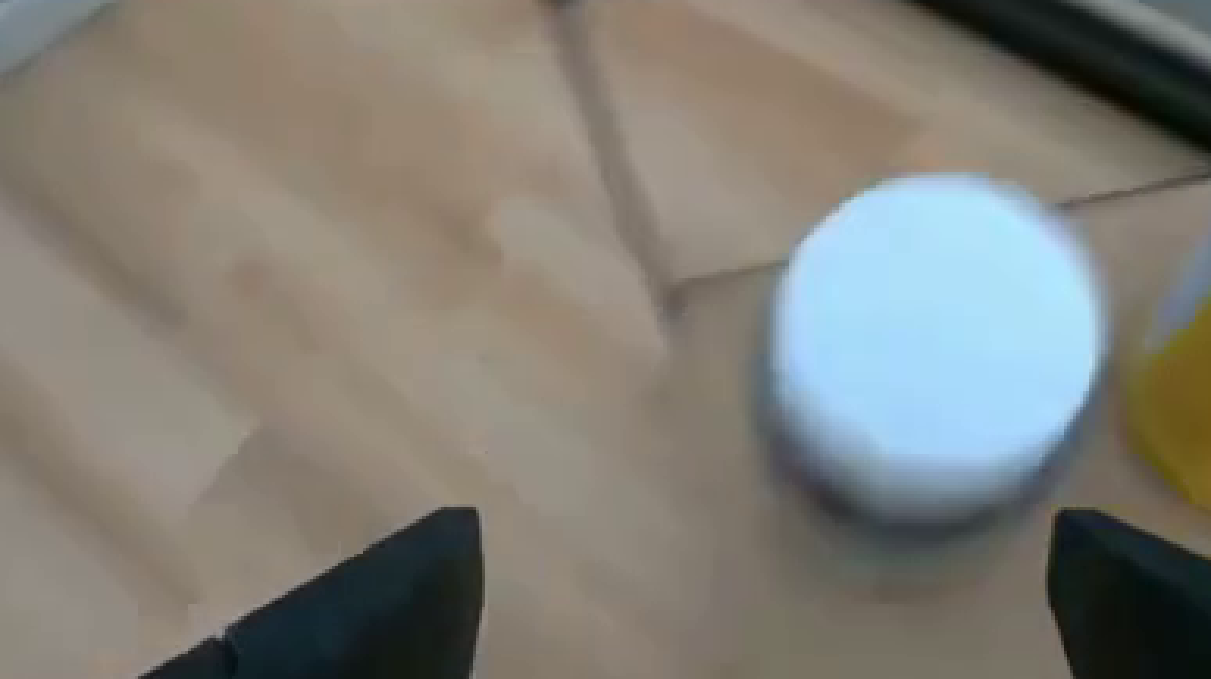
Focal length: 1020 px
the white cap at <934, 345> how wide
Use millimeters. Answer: 50 mm
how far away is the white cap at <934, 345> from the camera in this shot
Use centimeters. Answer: 15.4 cm
